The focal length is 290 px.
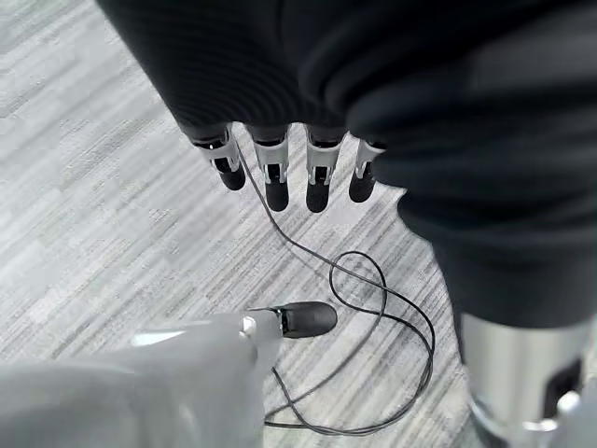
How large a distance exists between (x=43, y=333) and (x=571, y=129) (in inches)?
26.66

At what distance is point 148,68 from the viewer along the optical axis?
64mm

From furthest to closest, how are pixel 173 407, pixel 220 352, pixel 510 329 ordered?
pixel 220 352 → pixel 173 407 → pixel 510 329

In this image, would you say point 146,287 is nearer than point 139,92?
Yes

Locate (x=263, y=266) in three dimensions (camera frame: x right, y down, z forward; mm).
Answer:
(-80, 46, 548)

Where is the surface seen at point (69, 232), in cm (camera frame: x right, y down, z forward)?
(-43.3, -1.7, 53.2)

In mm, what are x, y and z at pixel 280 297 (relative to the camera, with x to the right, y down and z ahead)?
(-48, 103, 538)

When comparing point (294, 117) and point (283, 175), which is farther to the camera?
point (283, 175)

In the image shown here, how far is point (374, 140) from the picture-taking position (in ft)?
0.202

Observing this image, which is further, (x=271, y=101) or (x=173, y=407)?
(x=173, y=407)

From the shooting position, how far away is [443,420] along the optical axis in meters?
0.513

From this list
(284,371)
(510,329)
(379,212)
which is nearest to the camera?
(510,329)

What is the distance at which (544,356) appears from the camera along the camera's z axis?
61 millimetres

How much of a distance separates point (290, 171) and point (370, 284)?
0.279 metres

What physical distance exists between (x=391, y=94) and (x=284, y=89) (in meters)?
0.026

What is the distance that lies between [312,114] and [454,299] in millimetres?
57

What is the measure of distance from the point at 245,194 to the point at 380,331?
368mm

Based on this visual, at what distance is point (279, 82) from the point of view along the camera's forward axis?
6.2cm

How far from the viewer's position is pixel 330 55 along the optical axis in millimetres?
47

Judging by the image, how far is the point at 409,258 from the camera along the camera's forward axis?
578 mm

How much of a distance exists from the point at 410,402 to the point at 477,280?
1.802ft

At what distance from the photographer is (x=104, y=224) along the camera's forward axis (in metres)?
0.540

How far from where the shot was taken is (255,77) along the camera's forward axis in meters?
0.062
